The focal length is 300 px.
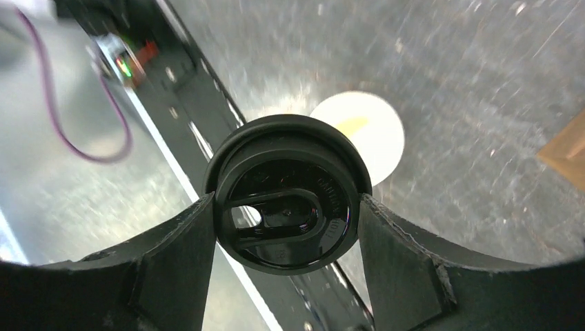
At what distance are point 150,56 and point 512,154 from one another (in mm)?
484

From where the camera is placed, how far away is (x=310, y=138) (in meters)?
0.140

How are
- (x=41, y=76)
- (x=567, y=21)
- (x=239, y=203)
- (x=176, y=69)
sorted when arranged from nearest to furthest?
(x=239, y=203) < (x=567, y=21) < (x=176, y=69) < (x=41, y=76)

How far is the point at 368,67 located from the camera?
36.5cm

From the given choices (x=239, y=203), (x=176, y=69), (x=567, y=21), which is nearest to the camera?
(x=239, y=203)

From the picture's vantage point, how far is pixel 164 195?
0.440 metres

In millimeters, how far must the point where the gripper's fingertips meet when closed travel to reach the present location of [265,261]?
34

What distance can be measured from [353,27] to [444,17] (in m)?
0.104

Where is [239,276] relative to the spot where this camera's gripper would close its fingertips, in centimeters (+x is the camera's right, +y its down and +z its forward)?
(-7.1, 13.8, 26.9)

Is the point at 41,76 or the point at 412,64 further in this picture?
the point at 41,76

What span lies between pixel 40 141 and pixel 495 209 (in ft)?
2.218

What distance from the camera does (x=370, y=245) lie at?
0.382ft

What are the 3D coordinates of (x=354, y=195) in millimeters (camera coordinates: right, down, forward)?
(29, 13, 137)

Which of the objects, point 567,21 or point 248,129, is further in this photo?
point 567,21

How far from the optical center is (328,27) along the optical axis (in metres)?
0.374

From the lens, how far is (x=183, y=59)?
416 millimetres

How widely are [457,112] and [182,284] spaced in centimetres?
35.5

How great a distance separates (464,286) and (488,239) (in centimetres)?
35.7

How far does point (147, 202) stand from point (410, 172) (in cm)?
37.4

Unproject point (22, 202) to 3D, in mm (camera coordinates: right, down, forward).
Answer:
(-461, 62, 508)

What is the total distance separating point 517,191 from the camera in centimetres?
33.4

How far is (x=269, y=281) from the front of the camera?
408 millimetres

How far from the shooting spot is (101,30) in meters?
0.341

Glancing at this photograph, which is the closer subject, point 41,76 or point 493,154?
point 493,154

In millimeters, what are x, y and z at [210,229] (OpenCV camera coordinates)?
(-33, 26, 123)

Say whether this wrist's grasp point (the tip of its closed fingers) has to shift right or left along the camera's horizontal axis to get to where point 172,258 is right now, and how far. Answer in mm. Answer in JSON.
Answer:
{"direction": "left", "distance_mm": 32}

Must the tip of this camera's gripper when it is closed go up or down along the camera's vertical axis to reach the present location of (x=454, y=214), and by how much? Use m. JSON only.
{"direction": "down", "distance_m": 0.040}
